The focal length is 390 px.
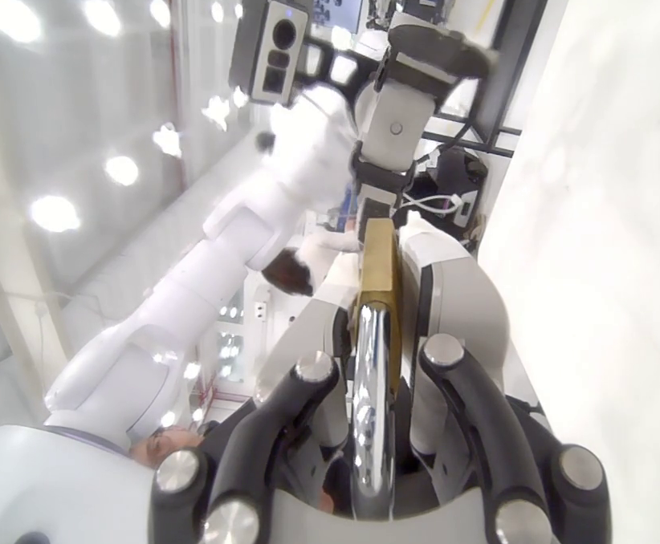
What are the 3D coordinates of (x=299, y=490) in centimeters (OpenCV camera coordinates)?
(-0.6, 4.1, 7.4)

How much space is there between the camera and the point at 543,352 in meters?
0.367

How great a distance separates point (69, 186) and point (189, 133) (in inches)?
71.75

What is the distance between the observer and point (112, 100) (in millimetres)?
4170

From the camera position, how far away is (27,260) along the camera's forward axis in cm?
330.5

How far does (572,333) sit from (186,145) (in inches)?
226.08

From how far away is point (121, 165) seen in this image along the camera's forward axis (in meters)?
4.506

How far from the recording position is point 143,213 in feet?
16.540

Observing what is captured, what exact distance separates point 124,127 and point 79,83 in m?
0.652

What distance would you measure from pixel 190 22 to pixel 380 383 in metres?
5.810

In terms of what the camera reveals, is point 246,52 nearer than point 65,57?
Yes

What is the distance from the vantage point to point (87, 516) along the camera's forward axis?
312mm

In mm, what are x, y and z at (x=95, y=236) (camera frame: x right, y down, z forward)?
(-2491, -386, 4437)

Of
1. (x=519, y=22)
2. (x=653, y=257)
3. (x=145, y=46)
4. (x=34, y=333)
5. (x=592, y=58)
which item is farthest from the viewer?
(x=145, y=46)

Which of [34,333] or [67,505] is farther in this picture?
[34,333]

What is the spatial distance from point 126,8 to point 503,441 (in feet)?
17.120

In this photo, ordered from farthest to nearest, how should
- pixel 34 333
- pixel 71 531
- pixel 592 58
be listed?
pixel 34 333
pixel 592 58
pixel 71 531

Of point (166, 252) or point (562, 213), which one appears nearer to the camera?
point (562, 213)

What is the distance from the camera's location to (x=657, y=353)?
22.3cm

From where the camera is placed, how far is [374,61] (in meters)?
0.309

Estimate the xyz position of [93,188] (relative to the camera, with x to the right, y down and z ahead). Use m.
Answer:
(-2.420, -0.859, 4.265)

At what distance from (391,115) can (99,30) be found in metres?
4.741

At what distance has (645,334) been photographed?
23.5 centimetres
